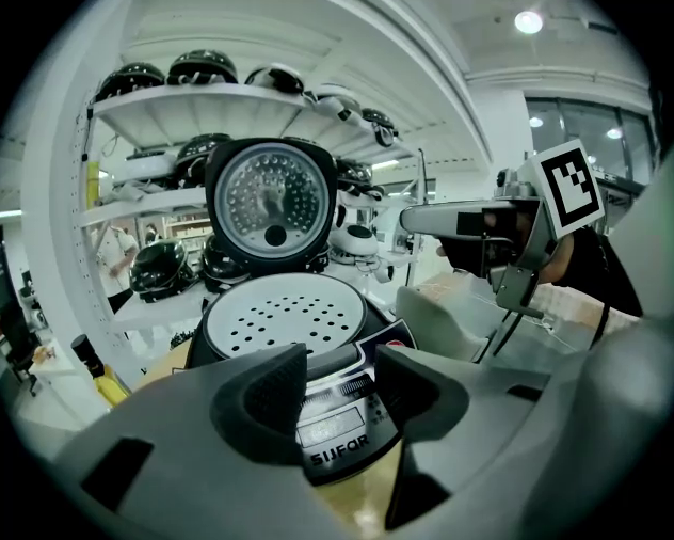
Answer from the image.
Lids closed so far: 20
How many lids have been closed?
20 lids
I'd like to know the distance between the white perforated inner plate located at [285, 317] and the point at [454, 186]. Report lengths in inches.
189.3 inches
How far does the point at [445, 146] sit from the point at [272, 342] (inches)?
158.6 inches
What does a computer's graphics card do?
It processes and renders images for display on a screen.
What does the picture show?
A gripper's view of an open rice cooker on a table, with shelves of similar appliances behind it and another gripper device held at the right.
Can you tell me whether the white perforated inner plate located at [285, 317] or the point at [326, 259] is closer to the camera?
The white perforated inner plate located at [285, 317]
Where along the depth axis is the point at [454, 186], counting from the camera (inches)?
127.8 inches
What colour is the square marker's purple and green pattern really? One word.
Black
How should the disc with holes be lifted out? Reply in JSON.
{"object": "disc with holes", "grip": "pinch the rim or a hole edge", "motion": "lift straight up slowly", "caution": "avoid bumping the open lid"}
